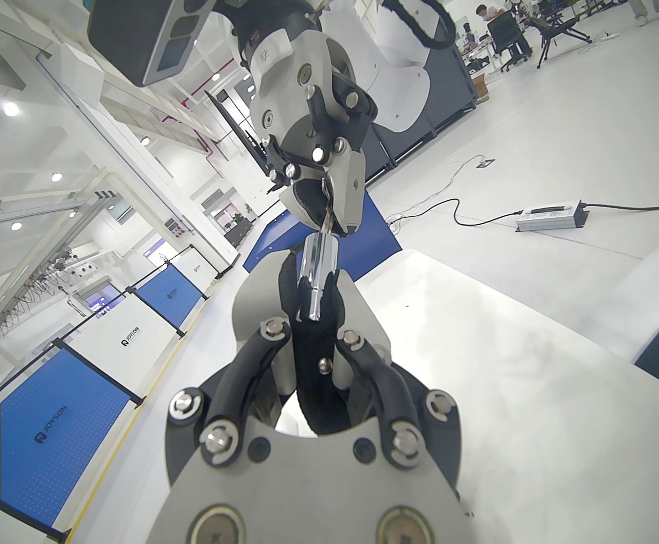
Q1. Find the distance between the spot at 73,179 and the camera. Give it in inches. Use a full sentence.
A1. The camera is separated from the spot at 73,179 by 192.9 inches.

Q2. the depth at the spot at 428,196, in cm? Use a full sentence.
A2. From the viewpoint of this photo, the spot at 428,196 is 238.2 centimetres away.

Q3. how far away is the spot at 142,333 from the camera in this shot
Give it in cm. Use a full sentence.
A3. The range from the camera to the spot at 142,333 is 362.2 centimetres.

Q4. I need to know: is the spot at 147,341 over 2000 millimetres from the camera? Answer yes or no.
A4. yes

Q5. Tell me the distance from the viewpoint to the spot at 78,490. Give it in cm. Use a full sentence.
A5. The estimated depth of the spot at 78,490 from the camera is 191.5 centimetres.

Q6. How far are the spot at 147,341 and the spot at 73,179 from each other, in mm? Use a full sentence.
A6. The estimated distance from the spot at 73,179 to the spot at 147,341 is 4227 millimetres.

